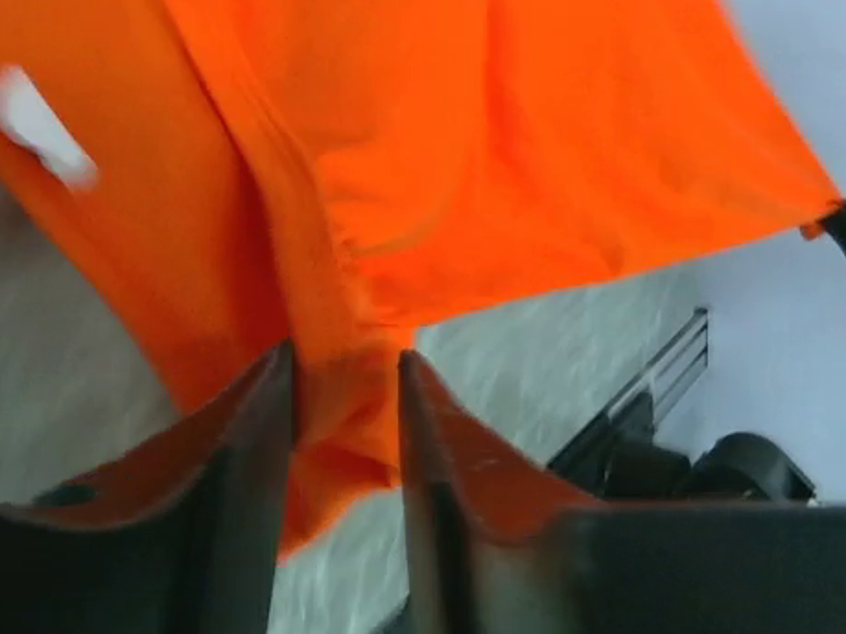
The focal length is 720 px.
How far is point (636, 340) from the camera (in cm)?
67.6
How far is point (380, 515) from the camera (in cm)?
40.3
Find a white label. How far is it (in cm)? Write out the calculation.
Location: (21, 111)
Opposite edges: (23, 144), (58, 117)
Apparent span = sqrt((58 - 23)^2 + (144 - 117)^2) = 44 px
Real span: about 1.2 cm
Distance = focal length * real span / apparent span = 720 * 1.2 / 44 = 19.6 cm
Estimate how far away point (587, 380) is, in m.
0.60
